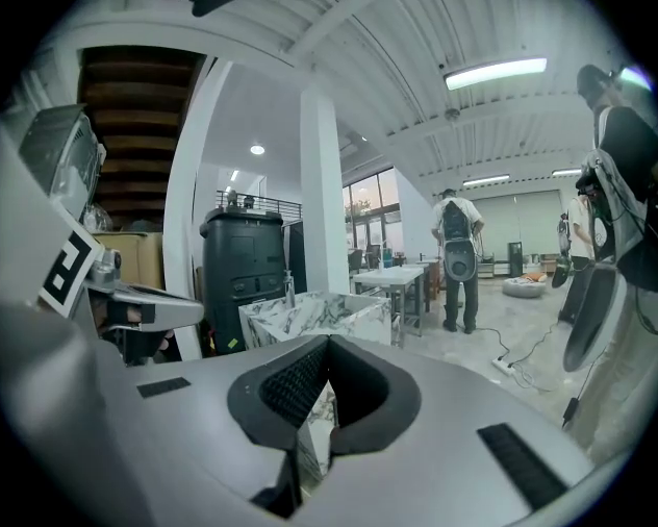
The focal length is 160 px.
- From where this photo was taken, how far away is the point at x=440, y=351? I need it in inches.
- 49.4 in
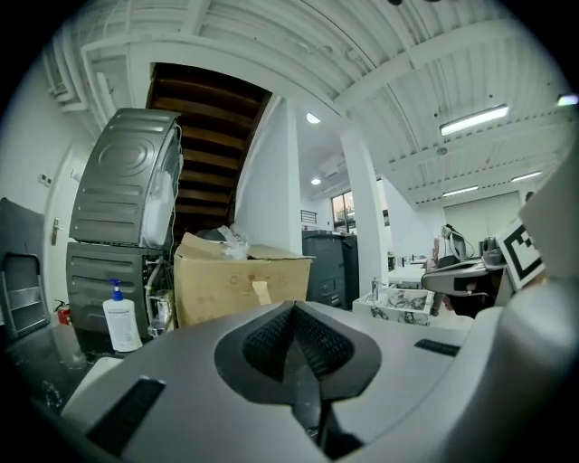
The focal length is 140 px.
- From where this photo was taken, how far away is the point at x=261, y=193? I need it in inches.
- 52.1 in
